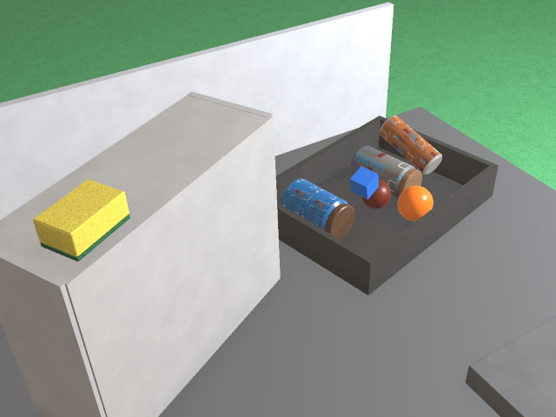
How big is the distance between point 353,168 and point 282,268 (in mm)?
304

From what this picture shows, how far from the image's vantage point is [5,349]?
1.090 m

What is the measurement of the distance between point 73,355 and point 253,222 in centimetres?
35.8

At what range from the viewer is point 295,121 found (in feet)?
5.574

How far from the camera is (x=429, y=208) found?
4.212ft

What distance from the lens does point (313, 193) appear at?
4.163 ft

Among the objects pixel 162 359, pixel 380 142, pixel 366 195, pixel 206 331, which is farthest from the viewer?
pixel 380 142

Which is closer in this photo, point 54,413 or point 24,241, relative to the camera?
point 24,241

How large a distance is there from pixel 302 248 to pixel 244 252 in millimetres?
213

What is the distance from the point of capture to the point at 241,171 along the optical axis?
38.29 inches

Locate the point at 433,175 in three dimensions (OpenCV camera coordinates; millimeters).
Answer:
(334, -72, 1439)

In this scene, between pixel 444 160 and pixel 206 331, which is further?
pixel 444 160

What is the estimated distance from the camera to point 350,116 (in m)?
1.788

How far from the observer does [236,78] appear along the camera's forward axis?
1.542m

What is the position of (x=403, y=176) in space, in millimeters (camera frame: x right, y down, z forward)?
(249, -63, 1330)

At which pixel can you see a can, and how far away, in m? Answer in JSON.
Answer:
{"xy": [410, 144], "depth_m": 1.343}

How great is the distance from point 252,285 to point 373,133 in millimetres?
550

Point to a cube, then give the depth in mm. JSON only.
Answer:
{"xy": [364, 182], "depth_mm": 1276}

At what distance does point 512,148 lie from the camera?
284.1 centimetres
